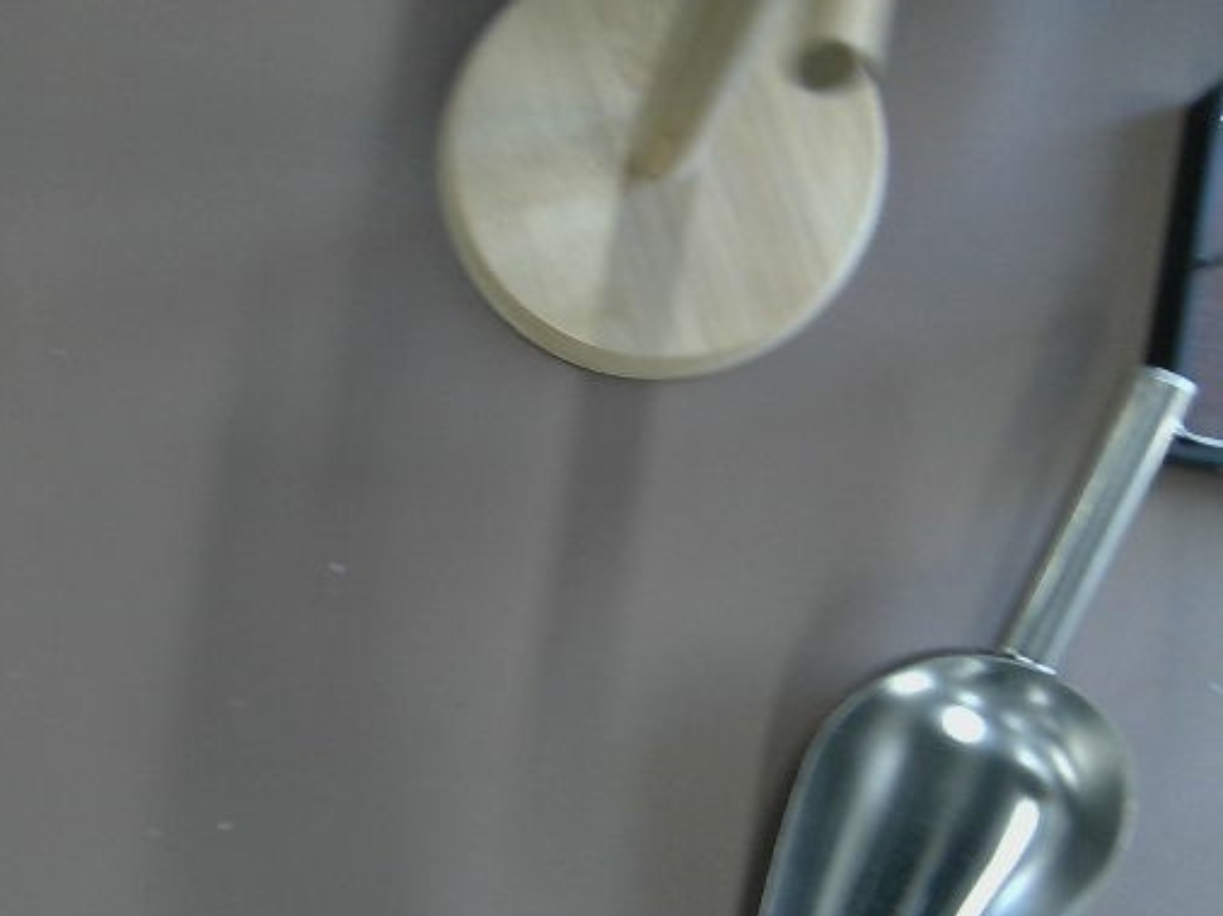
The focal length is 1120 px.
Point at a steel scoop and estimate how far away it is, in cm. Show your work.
Location: (951, 832)
Opposite edges: (913, 662), (1127, 812)
Apparent size = √((1127 − 913)² + (812 − 662)²) = 261 px
True size ≈ 7.9 cm
Depth = focal length × true size / apparent size = 1120 × 7.9 / 261 = 33.9 cm
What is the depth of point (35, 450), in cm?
38.8
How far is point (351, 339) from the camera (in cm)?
38.7
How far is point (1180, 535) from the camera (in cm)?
37.8
